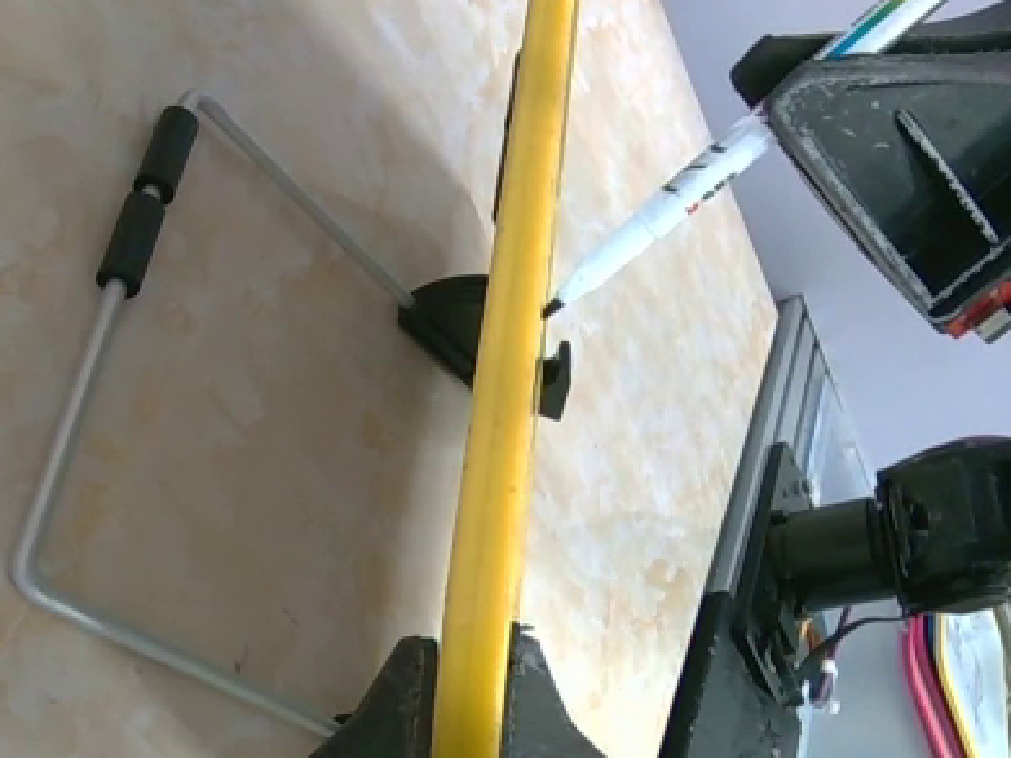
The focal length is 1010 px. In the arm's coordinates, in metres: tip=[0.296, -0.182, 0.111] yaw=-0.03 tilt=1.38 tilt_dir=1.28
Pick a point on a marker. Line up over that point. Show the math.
Marker: pixel (883, 19)
Going straight down, the gripper lands at: (76, 734)
Gap right in the image ≈ 0.082 m
Gap up in the image ≈ 0.162 m
Image right, in the arm's axes = (cos(yaw), sin(yaw)) = (cos(-0.03), sin(-0.03)) = (1.000, -0.030)
Image up, in the arm's axes = (-sin(yaw), cos(yaw)) = (0.030, 1.000)
Move = gap right * image right + gap up * image up = 0.082 * (1.000, -0.030) + 0.162 * (0.030, 1.000) = (0.087, 0.160) m
Target = tip + move = (0.296, -0.182) + (0.087, 0.160) = (0.383, -0.022) m
Length of the move = sqrt(0.087^2 + 0.160^2) = 0.182 m
Lined up already (within 0.02 m)? 0.182 >= 0.02, so no
